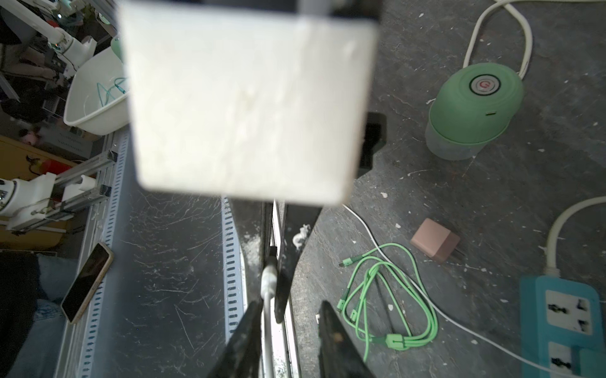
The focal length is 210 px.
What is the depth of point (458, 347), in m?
0.271
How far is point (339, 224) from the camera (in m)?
0.369
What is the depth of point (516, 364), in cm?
25.0
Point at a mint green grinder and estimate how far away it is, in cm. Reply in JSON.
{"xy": [478, 100], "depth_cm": 24.7}
